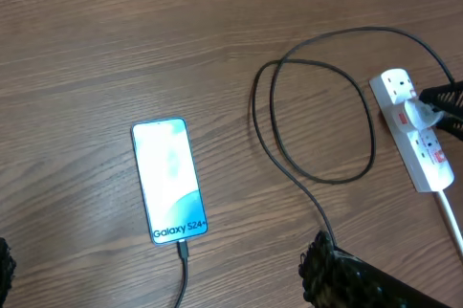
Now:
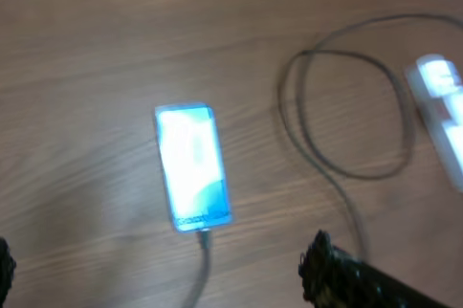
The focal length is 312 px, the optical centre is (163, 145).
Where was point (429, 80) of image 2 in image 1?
[391, 87]
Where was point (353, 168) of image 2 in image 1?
[322, 174]
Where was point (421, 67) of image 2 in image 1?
[382, 75]
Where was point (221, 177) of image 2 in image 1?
[196, 188]
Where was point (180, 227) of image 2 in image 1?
[157, 239]
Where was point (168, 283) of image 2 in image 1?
[147, 295]
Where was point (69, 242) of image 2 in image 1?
[45, 260]
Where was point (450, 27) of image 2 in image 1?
[405, 37]
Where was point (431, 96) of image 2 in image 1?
[393, 102]
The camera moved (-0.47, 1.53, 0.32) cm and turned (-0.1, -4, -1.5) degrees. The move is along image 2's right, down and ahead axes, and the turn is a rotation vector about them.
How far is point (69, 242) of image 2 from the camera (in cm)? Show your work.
In image 1: (45, 260)
Lens distortion: small
Without the rotation = (45, 260) rotated by (0.1, 4, 1.5) degrees = (66, 254)
Parallax in y = 254 - 242 = 12 px
Pixels from centre = 254 - 145 = 109 px
Depth = (focal length * move down - pixels from centre * move ahead) / parallax = (312 * 1.53 - 109 * 0.32) / 12 = (477.36 - 34.88) / 12 = 442.48 / 12 = 36.9 cm
